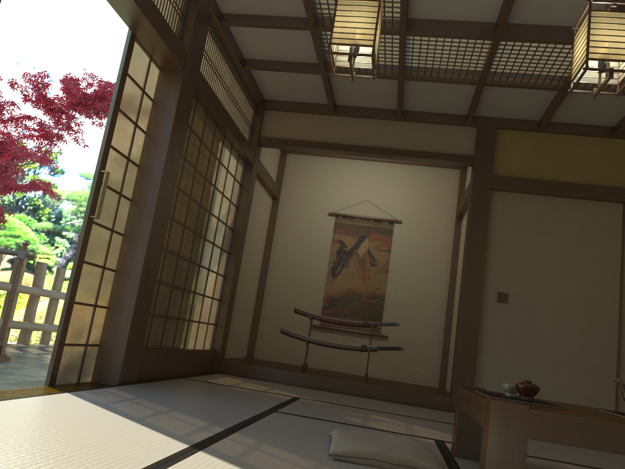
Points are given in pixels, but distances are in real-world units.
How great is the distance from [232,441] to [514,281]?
12.6ft

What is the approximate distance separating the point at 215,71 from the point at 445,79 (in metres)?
2.05

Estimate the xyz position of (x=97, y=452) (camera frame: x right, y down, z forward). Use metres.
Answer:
(-0.70, 0.71, 1.77)

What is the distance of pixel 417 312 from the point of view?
22.0ft

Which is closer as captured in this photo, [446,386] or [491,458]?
[491,458]

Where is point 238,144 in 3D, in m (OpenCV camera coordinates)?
(-0.72, -0.89, 5.33)

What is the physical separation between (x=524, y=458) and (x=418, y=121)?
440 centimetres

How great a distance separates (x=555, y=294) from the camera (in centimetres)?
525

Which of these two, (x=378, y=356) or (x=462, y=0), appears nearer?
(x=462, y=0)

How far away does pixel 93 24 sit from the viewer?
416 inches

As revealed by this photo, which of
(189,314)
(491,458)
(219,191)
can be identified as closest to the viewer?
(491,458)

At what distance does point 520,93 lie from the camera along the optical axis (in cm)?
506

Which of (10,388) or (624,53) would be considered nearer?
(624,53)

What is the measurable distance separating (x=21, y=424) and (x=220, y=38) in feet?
11.9

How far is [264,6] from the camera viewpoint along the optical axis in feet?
14.2

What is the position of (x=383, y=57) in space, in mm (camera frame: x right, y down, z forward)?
(621, -1542, 4724)

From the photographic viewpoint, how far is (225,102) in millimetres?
5066

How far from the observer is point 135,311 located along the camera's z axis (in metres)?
3.59

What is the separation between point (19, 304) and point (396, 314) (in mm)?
6760

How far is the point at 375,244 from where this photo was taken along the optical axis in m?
6.94

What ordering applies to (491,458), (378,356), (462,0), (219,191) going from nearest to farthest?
(491,458)
(462,0)
(219,191)
(378,356)

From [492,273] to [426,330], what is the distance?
156 centimetres

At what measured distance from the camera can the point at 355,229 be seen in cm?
702
